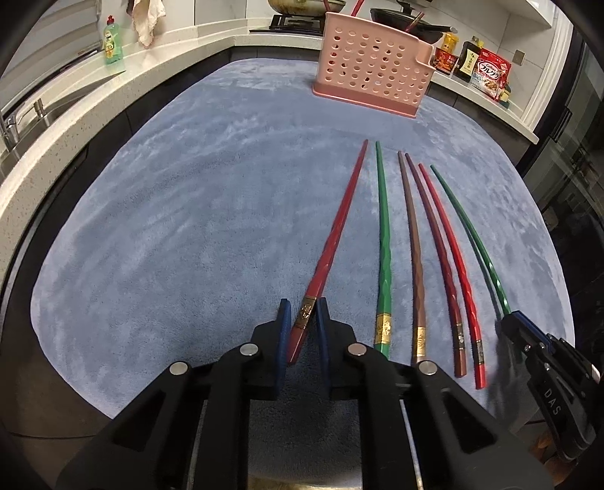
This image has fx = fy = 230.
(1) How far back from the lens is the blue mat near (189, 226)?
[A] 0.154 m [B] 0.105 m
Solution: [A] 0.154 m
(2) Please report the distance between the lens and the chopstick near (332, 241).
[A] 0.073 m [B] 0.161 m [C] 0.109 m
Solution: [B] 0.161 m
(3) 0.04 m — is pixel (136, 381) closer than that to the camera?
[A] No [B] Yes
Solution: [A] No
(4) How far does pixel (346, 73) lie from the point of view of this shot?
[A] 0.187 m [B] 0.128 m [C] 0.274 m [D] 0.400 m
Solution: [C] 0.274 m
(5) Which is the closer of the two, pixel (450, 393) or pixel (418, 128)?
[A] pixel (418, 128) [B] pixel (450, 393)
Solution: [B] pixel (450, 393)
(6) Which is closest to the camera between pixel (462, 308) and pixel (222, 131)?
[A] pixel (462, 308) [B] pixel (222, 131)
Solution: [A] pixel (462, 308)
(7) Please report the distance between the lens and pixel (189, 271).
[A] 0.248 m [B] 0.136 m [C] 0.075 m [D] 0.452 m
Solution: [B] 0.136 m
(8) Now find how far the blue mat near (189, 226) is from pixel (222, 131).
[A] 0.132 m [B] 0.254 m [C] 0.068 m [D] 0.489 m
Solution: [A] 0.132 m
